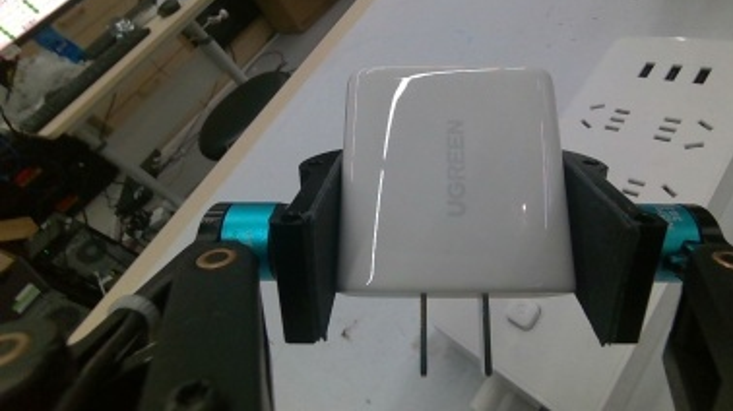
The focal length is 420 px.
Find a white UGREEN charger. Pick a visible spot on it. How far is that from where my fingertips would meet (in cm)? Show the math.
Where the fingertips would meet: at (449, 201), depth: about 11.2 cm
White UGREEN charger: at (454, 220), depth: about 9.0 cm
Ahead = object depth - fingertip depth = 9.0 - 11.2 = -2.2 cm
Right of the fingertips: about -0.1 cm
Down from the fingertips: about 0.3 cm
Total distance = sqrt(ahead^2 + right^2 + down^2) = sqrt((-2.2)^2 + (-0.1)^2 + 0.3^2) = 2.2 cm
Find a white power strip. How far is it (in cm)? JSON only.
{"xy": [666, 115], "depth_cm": 21.3}
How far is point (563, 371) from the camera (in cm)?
16.1
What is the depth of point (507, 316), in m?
0.184
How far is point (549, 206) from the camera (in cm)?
8.9
